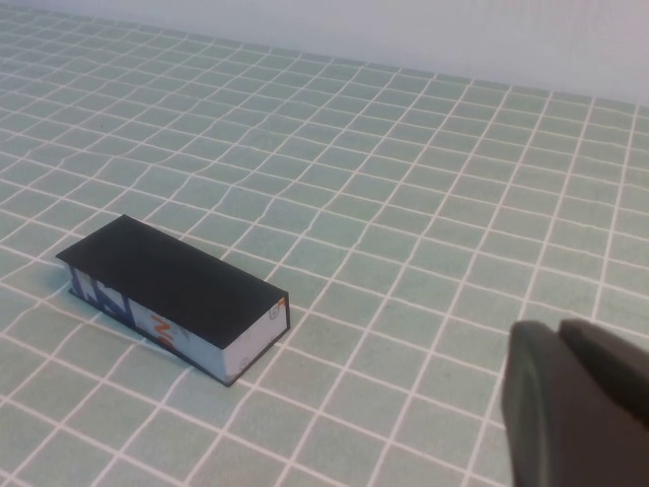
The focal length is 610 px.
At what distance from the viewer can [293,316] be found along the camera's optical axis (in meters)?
0.486

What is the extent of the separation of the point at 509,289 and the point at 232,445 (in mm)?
255

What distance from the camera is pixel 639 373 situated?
8.5 cm

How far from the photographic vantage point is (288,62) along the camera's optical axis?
90.3cm

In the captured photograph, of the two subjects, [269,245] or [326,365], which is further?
[269,245]

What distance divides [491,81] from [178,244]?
1.687 ft

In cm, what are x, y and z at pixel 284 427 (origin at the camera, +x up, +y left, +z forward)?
(-11.2, 2.5, 40.4)

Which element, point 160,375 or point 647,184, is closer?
point 160,375

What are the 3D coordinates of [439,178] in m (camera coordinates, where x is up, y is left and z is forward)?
(0.082, -0.122, 0.644)

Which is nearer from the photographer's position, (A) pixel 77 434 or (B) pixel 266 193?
(A) pixel 77 434

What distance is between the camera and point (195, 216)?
599 millimetres

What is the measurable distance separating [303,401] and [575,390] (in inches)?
14.17

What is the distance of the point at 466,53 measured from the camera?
0.796 meters

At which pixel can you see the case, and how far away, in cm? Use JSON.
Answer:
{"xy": [173, 298], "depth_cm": 44.1}

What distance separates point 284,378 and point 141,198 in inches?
11.31

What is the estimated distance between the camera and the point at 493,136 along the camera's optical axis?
2.327 ft

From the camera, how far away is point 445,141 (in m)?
0.704

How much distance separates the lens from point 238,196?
626mm
